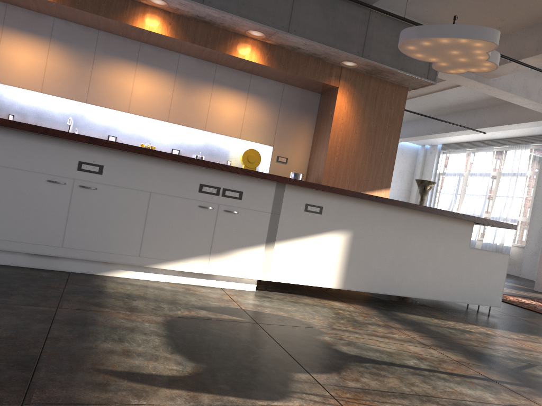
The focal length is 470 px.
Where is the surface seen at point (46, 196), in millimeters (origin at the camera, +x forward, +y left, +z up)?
(3192, 1666, 111)

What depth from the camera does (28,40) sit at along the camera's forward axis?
5376 mm

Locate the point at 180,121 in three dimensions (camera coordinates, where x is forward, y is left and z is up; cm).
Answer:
(607, 143, 119)

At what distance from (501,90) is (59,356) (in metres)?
8.08

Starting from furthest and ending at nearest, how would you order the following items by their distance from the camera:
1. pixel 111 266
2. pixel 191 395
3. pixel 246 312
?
pixel 111 266, pixel 246 312, pixel 191 395

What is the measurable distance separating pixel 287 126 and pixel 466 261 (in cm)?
318

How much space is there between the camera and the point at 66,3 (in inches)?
197

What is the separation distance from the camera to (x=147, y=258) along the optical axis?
3.47 metres

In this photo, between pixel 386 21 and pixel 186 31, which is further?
pixel 386 21

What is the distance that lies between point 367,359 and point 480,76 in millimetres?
6713

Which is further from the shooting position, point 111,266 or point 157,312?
point 111,266

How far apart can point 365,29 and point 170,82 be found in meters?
2.54

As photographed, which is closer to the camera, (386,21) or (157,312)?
(157,312)

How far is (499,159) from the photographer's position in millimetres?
14562

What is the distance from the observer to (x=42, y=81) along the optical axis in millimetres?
5456

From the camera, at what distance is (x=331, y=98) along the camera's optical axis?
6.42 meters

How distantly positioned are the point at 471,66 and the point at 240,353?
174 inches

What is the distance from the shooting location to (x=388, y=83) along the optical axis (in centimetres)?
652

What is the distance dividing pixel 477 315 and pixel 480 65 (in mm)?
2713

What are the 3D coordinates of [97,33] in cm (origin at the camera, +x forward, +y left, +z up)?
(563, 233, 216)

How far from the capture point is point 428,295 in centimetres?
444

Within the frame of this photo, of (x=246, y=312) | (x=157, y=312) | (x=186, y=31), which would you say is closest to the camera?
(x=157, y=312)

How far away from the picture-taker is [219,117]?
6249 millimetres
